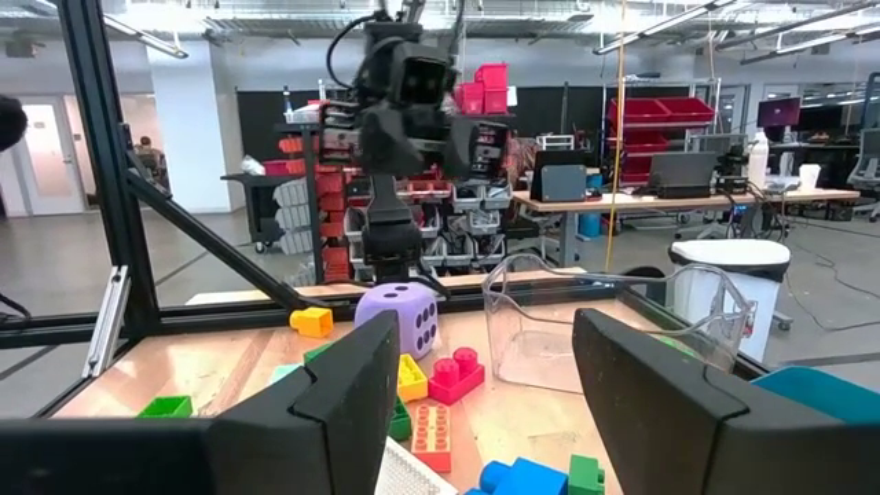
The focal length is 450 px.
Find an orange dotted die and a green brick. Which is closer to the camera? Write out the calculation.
Orange dotted die: pixel (310, 321), depth ≈ 61.5 cm
Green brick: pixel (585, 473), depth ≈ 30.8 cm
Depths: 30.8 < 61.5
Answer: green brick
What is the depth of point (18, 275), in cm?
347.6
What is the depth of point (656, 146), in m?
4.587
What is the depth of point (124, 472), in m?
0.035
